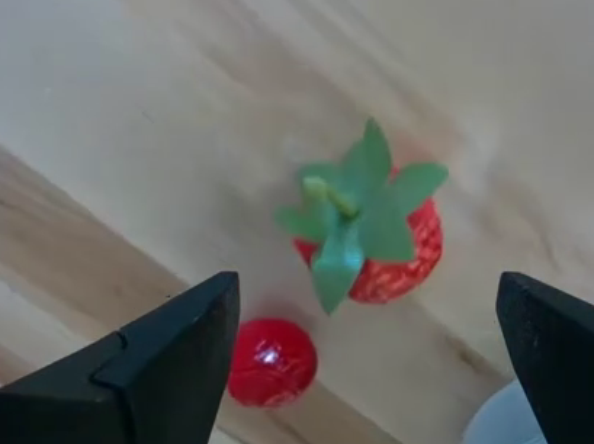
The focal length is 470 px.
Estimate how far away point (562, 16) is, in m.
0.10
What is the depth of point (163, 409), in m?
0.07
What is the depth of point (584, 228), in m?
0.12
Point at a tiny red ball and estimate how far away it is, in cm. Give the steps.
Position in the image: (270, 360)
Edge pixels: (265, 407), (283, 319)
Apparent size = √((283 − 265)² + (407 − 319)²) = 90 px
Physical size ≈ 2.4 cm
Distance from the camera = focal length × physical size ÷ apparent size = 470 × 2.4 ÷ 90 = 12.5 cm
